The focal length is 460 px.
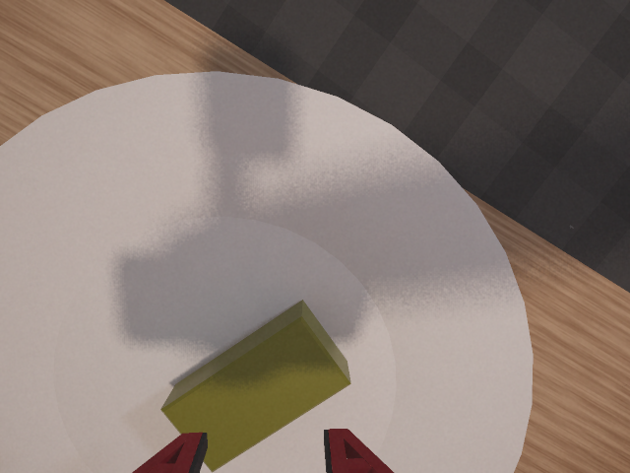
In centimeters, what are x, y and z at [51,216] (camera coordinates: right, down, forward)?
(-10.7, -0.8, 18.4)

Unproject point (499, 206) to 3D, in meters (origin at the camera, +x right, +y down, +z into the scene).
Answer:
(0.080, -0.013, 0.196)

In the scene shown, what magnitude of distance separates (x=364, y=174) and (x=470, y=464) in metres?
0.137

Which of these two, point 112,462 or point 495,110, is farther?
point 112,462

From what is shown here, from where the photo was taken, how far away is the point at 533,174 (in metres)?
0.194

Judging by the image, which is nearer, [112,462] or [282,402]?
[282,402]

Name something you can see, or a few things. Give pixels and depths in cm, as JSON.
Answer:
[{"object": "block", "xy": [259, 385], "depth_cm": 18.0}, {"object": "plate", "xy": [225, 246], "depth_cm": 19.4}]

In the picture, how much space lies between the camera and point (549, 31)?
0.603ft

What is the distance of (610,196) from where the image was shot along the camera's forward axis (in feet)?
0.642

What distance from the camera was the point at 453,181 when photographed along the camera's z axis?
7.03 inches

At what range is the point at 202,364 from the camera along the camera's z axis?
0.666 ft

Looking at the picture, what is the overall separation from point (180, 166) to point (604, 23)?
0.590ft

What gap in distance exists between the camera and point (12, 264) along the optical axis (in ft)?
0.615

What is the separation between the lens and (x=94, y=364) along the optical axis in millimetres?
203

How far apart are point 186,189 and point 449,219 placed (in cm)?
10.7

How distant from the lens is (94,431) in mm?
209

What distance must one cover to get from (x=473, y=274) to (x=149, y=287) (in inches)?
5.41
